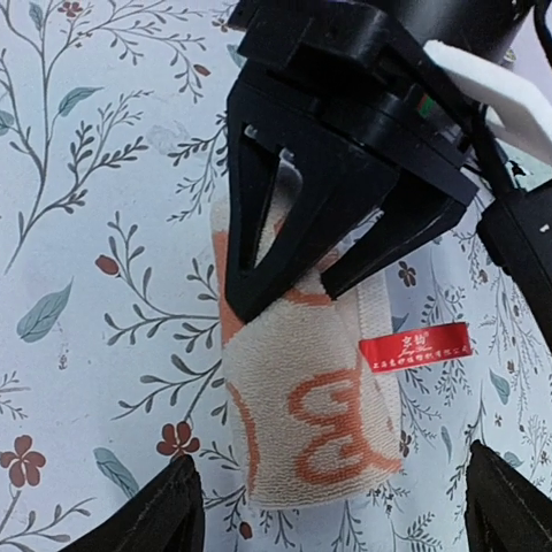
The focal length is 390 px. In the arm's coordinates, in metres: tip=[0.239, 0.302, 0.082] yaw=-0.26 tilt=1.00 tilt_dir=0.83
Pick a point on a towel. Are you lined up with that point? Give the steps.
Towel: at (316, 419)
Spot straight below the gripper: (286, 467)
Error right in the image ≈ 0.008 m
Error up in the image ≈ 0.016 m
Image right, in the arm's axes = (cos(yaw), sin(yaw)) = (cos(-0.26), sin(-0.26)) = (0.966, -0.257)
Image up, in the arm's axes = (-sin(yaw), cos(yaw)) = (0.257, 0.966)
Move = error right · image right + error up · image up = 0.008 · (0.966, -0.257) + 0.016 · (0.257, 0.966) = (0.012, 0.013) m
Target = tip + move = (0.239, 0.302) + (0.012, 0.013) = (0.251, 0.315) m
Length of the move = √(0.012² + 0.013²) = 0.018 m
Lined up (within 0.02 m)? 0.018 < 0.02, so yes
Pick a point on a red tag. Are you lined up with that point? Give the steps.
Red tag: at (426, 345)
Spot straight below the gripper: (286, 467)
Error right in the image ≈ 0.062 m
Error up in the image ≈ 0.044 m
Image right, in the arm's axes = (cos(yaw), sin(yaw)) = (cos(-0.26), sin(-0.26)) = (0.966, -0.257)
Image up, in the arm's axes = (-sin(yaw), cos(yaw)) = (0.257, 0.966)
Move = error right · image right + error up · image up = 0.062 · (0.966, -0.257) + 0.044 · (0.257, 0.966) = (0.071, 0.027) m
Target = tip + move = (0.239, 0.302) + (0.071, 0.027) = (0.310, 0.329) m
Length of the move = √(0.071² + 0.027²) = 0.076 m
Lined up (within 0.02 m)? 0.076 ≥ 0.02, so no
